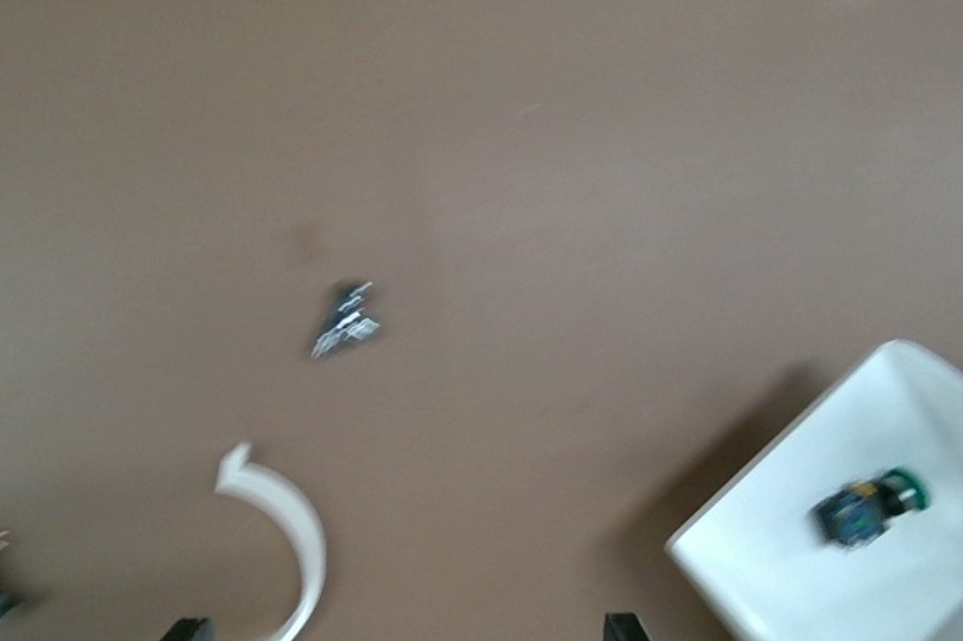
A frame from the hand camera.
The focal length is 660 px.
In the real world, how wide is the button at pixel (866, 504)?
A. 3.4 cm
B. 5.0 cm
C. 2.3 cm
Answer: B. 5.0 cm
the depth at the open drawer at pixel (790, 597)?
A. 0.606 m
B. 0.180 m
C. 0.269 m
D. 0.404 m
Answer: A. 0.606 m
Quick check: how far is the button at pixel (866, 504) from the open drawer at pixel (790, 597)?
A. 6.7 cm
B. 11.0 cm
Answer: B. 11.0 cm
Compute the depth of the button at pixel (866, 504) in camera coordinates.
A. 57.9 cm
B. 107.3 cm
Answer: A. 57.9 cm
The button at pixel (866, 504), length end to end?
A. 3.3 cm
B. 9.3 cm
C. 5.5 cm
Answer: B. 9.3 cm
